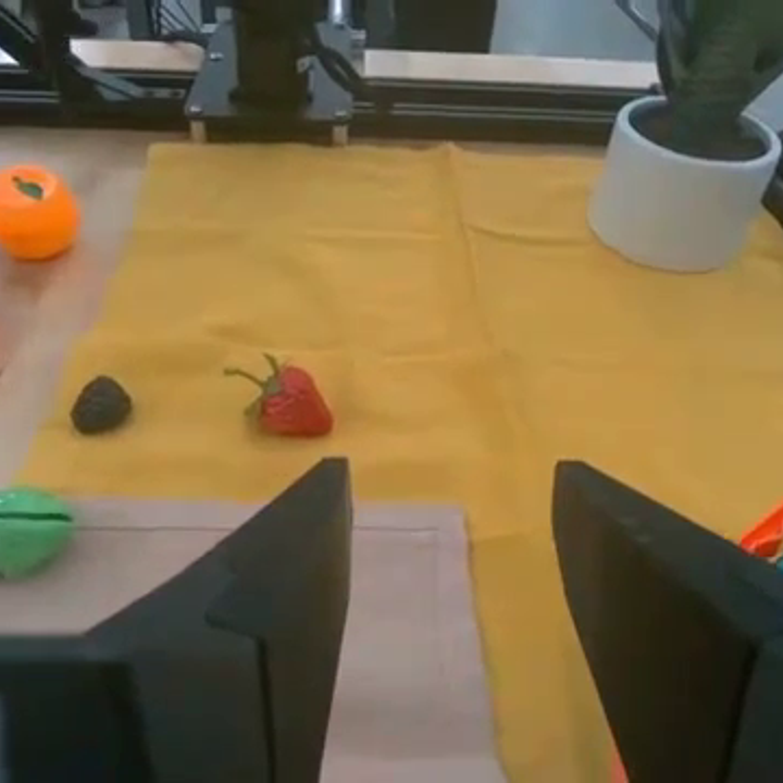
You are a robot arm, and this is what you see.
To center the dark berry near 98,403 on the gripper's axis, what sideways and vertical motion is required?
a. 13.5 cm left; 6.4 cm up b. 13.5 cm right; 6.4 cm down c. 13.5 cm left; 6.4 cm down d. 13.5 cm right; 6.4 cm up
c
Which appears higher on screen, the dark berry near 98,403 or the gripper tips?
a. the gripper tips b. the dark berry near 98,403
b
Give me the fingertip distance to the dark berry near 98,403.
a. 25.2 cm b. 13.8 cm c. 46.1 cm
a
